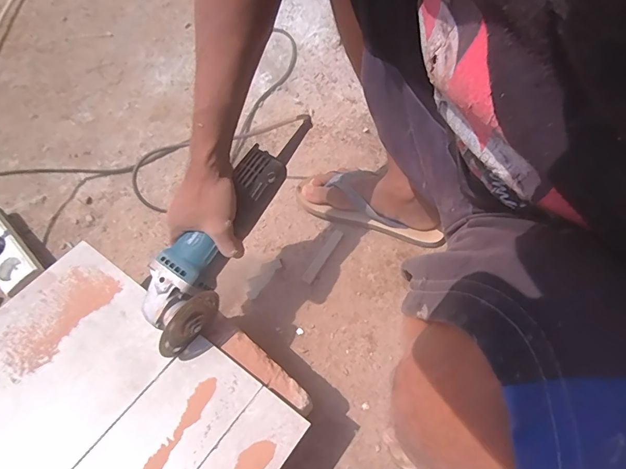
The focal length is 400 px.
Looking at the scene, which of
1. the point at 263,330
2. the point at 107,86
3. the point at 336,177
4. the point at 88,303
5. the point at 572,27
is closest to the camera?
the point at 572,27

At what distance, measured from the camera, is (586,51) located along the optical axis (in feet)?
0.455

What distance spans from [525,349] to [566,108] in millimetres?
107

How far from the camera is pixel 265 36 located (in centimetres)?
42.4

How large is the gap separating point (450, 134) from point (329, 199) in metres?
0.283

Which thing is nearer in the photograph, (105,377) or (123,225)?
(105,377)

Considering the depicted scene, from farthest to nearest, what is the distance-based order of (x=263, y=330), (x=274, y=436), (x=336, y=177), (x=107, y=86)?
1. (x=107, y=86)
2. (x=336, y=177)
3. (x=263, y=330)
4. (x=274, y=436)

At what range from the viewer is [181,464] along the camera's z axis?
40.1 centimetres

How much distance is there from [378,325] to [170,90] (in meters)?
0.670

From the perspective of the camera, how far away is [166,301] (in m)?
0.440

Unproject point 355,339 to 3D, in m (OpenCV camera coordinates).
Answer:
(0.064, 0.158, 0.581)

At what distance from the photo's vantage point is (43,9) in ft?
3.526

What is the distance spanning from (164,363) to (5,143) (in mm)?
645

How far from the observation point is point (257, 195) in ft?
1.569

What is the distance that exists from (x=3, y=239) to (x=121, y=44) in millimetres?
569

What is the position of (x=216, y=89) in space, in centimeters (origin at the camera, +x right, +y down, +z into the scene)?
(-9.6, -14.2, 40.5)

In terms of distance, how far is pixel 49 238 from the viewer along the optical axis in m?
0.687

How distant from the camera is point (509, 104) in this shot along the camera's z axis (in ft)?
0.619

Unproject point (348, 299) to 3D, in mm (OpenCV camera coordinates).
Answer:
(56, 104, 617)

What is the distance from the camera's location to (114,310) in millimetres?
496

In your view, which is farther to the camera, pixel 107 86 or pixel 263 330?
pixel 107 86

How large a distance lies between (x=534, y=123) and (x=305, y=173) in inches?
23.13

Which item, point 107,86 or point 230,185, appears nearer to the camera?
point 230,185
